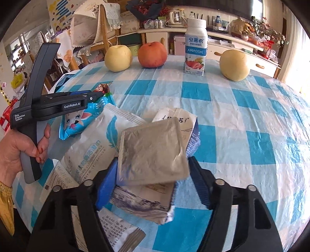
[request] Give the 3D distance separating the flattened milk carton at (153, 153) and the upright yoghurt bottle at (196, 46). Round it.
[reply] around 23 centimeters
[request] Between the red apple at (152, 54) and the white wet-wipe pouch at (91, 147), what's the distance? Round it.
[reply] around 24 centimeters
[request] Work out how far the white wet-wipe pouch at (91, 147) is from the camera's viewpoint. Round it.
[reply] around 13 centimeters
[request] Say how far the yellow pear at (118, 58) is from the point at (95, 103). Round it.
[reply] around 16 centimeters
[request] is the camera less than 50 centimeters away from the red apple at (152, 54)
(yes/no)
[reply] yes
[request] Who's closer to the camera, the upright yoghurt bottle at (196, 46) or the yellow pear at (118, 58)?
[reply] the upright yoghurt bottle
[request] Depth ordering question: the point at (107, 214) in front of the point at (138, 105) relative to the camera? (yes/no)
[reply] yes
